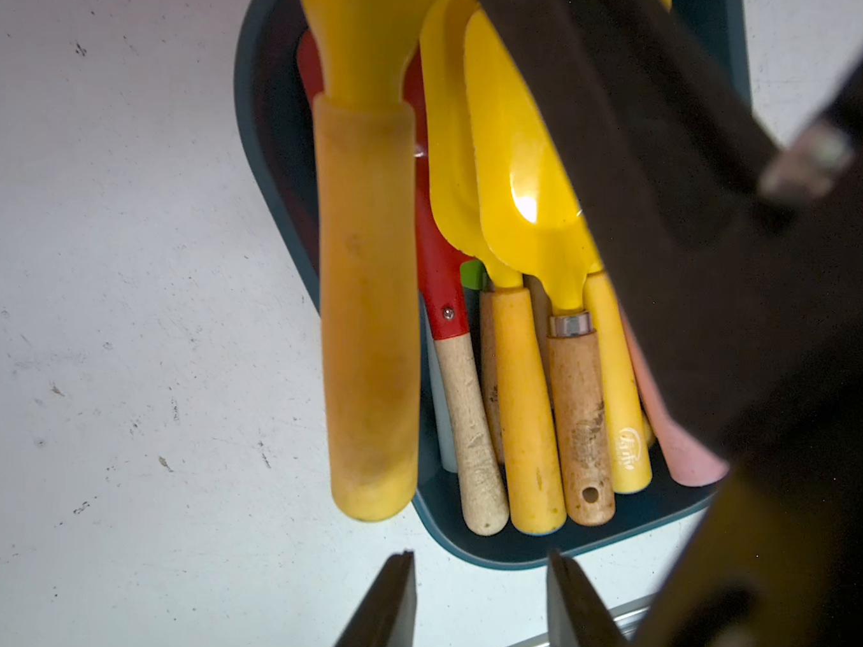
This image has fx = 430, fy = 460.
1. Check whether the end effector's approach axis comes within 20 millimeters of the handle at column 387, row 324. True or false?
False.
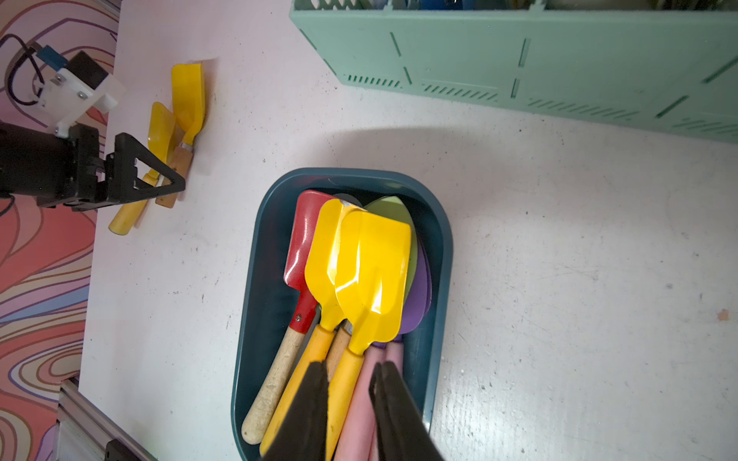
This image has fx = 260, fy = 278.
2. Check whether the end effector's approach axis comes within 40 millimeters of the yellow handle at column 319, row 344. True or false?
False.
